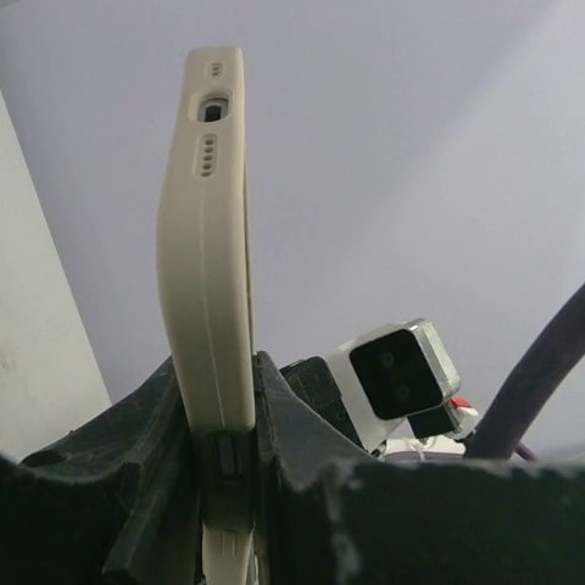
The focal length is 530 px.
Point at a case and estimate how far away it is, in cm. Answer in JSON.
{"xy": [207, 244], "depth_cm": 7.2}
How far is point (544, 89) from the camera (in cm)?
83.0
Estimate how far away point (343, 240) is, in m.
0.832
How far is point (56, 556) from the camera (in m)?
0.046
